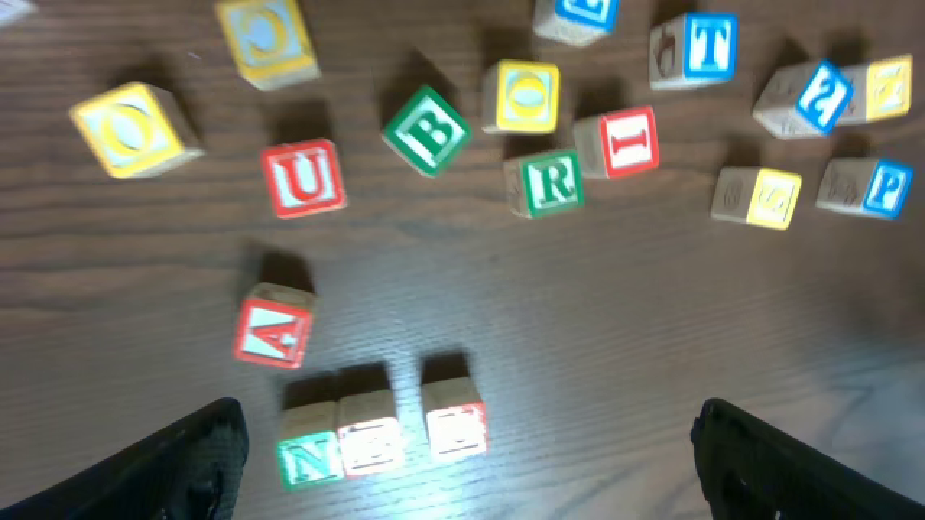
Tracing a straight line with your finger from the patterned cube seen at (522, 81) toward the yellow-faced cube seen at (262, 22), do you move left or right?
A) left B) right
A)

From the camera's view, does putting your hand on the left side of the yellow-faced cube seen at (262, 22) and pushing move the yellow-faced cube seen at (262, 22) toward the patterned cube seen at (522, 81)?
A) no B) yes
B)

